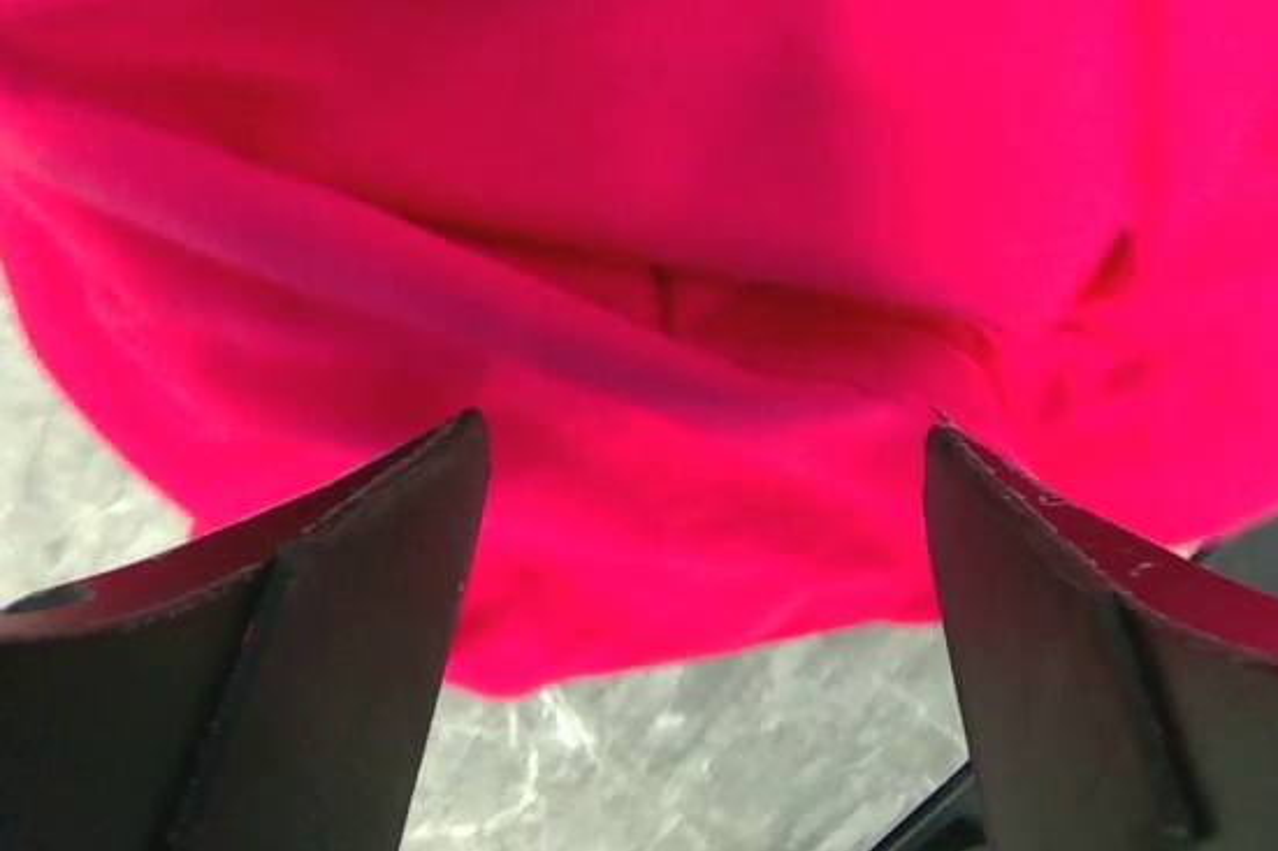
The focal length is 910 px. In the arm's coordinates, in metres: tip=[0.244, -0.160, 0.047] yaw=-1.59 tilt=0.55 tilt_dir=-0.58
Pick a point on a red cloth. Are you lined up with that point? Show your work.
Red cloth: at (720, 128)
Going straight down, the gripper lands at: (674, 392)
Error right in the picture ≈ 0.009 m
Error up in the picture ≈ 0.047 m
Picture right, in the arm's axes = (cos(yaw), sin(yaw)) = (cos(-1.59), sin(-1.59)) = (-0.019, -1.000)
Picture up, in the arm's axes = (-sin(yaw), cos(yaw)) = (1.000, -0.019)
Move = error right × picture right + error up × picture up = 0.009 × (-0.019, -1.000) + 0.047 × (1.000, -0.019) = (0.047, -0.010) m
Goal = tip + move = (0.244, -0.160) + (0.047, -0.010) = (0.291, -0.170) m
Distance to move = √(0.047² + (-0.010)²) = 0.048 m
Lined up (within 0.02 m)? 0.048 ≥ 0.02, so no
